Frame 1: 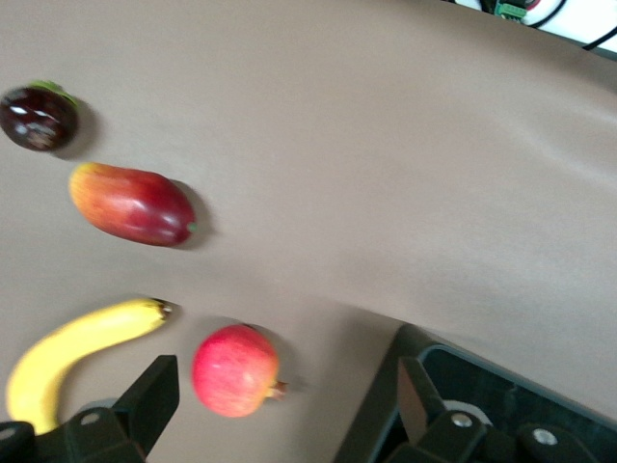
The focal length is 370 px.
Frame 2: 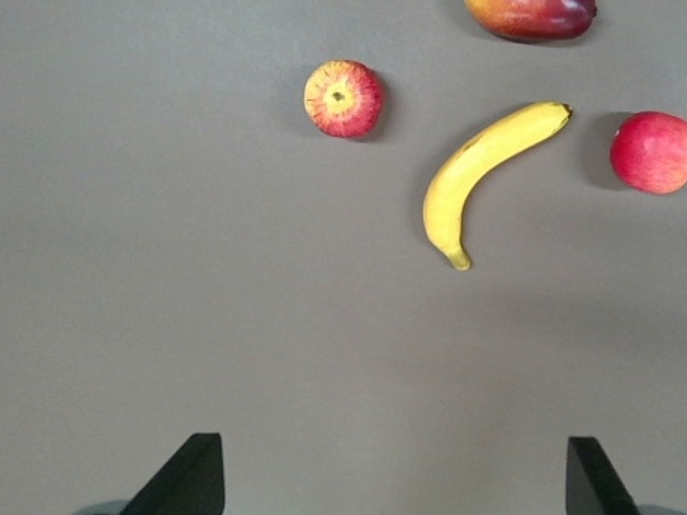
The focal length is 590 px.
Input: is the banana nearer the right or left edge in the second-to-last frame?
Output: left
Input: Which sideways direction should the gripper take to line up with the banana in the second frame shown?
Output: right
